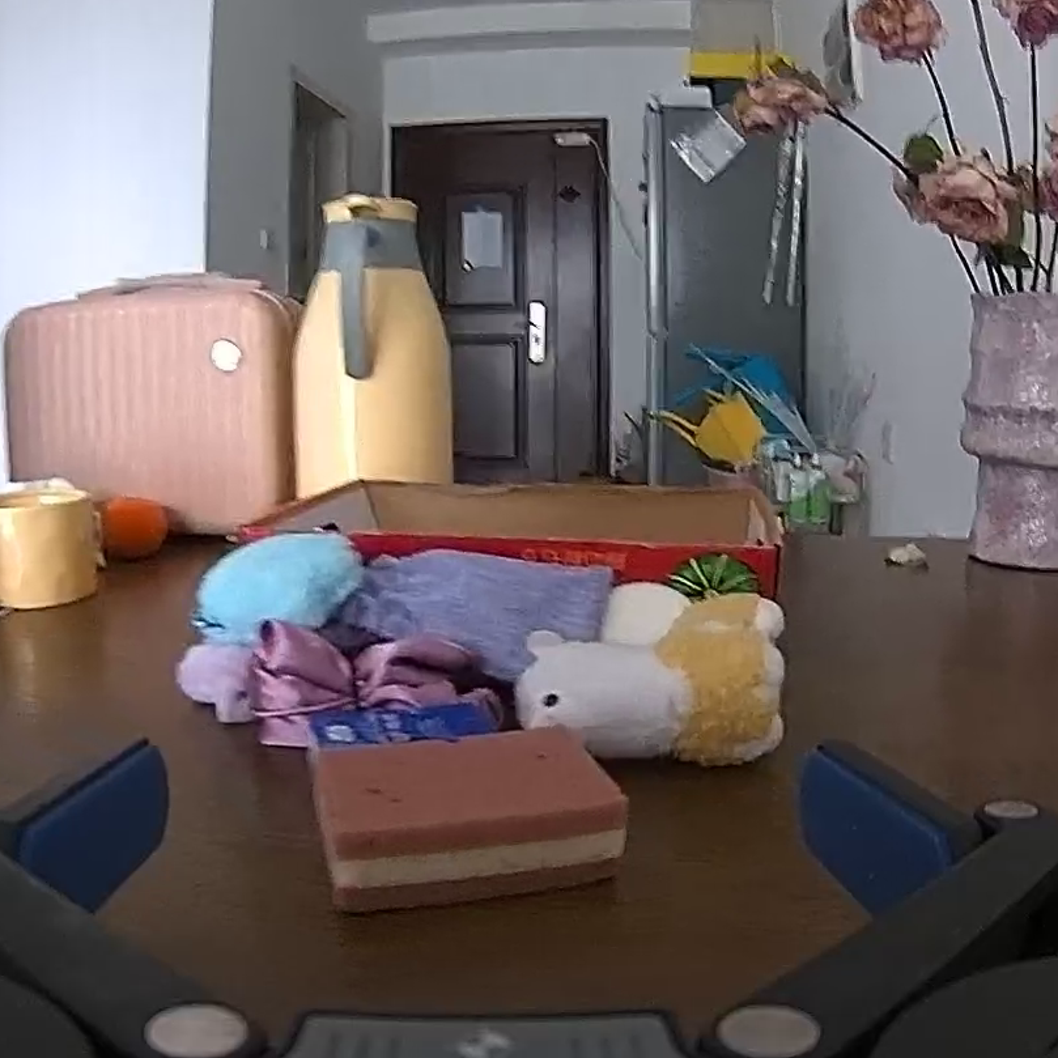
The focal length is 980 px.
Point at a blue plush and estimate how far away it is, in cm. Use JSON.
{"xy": [300, 574], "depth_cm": 47.5}
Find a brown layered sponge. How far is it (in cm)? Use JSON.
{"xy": [518, 810], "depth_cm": 31.1}
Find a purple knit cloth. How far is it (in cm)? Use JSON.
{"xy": [481, 603], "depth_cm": 49.4}
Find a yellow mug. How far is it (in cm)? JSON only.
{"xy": [30, 544], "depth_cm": 65.8}
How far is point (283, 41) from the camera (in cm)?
354.5
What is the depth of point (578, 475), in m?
5.21
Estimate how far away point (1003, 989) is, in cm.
6.3
